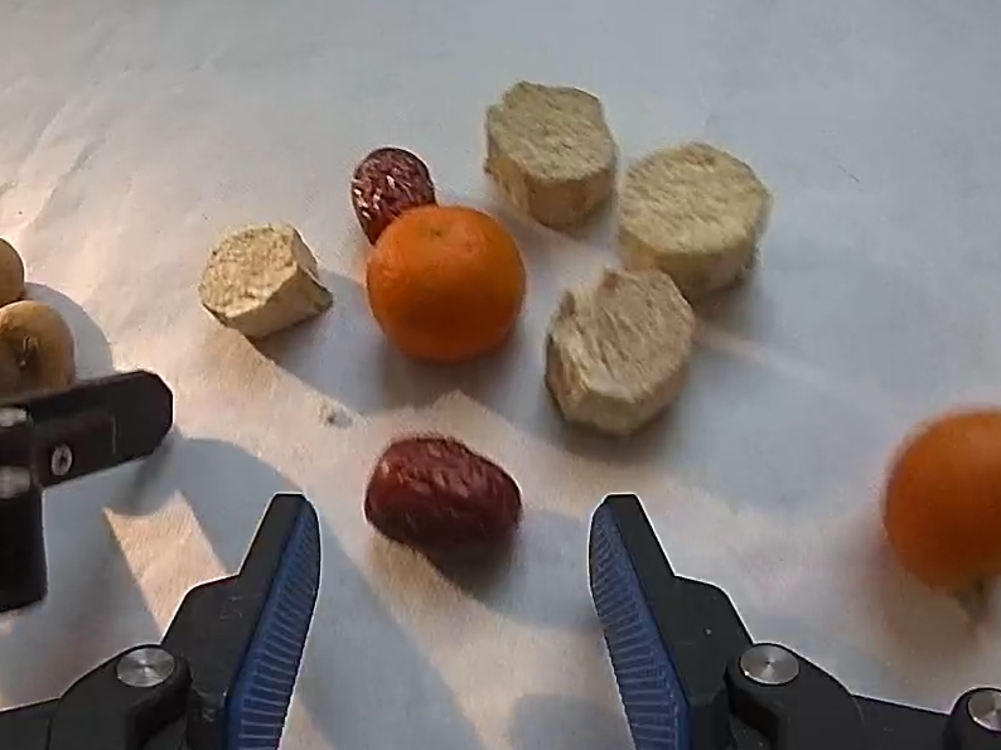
Operator: Which is the far one, the small orange near x=968, y=496 or the red date?
Robot: red date
Operator: Measured side to side, is the red date larger than 4.3 cm? Write 1 for yes and 0 for no.
Robot: 0
Operator: Quick one: depth of the larger orange near x=445, y=281? (in centimeters) Leave out the unit.
Robot: 14.7
Operator: Determine the distance from the larger orange near x=445, y=281 to the small orange near x=968, y=496. (in centimeters) Leave out the unit.
Robot: 10.1
